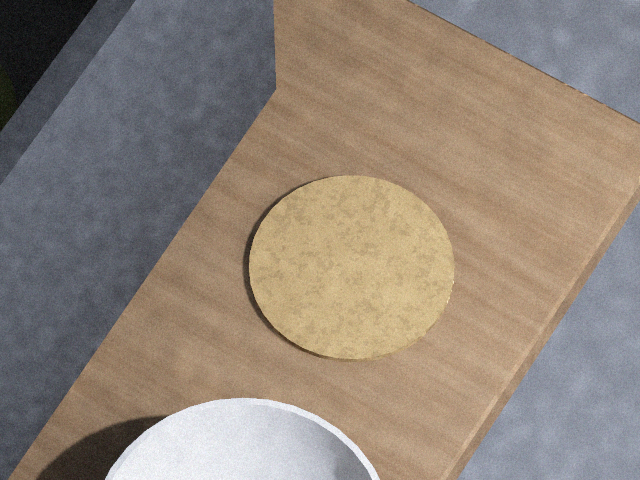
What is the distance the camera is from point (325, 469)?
112.7 cm

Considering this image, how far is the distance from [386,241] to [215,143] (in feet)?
0.310

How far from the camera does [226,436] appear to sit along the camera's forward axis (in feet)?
3.715

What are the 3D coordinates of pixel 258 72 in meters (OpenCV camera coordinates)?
(-0.030, -0.081, 1.204)

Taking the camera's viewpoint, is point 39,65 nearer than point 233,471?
No

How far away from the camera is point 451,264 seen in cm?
119.4

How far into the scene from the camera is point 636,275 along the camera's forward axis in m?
2.034

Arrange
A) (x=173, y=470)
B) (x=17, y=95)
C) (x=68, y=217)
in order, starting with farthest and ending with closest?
1. (x=17, y=95)
2. (x=173, y=470)
3. (x=68, y=217)

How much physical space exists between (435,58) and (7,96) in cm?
22.1

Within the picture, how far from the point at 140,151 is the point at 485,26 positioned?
1076 mm

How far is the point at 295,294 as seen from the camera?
3.895ft

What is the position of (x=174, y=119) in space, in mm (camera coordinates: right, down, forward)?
(-65, -54, 1123)

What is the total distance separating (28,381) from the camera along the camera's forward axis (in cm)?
111.0

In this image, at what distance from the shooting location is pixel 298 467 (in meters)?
1.134

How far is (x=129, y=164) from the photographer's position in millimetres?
1096

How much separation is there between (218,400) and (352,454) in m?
0.065

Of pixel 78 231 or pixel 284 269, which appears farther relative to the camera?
pixel 284 269
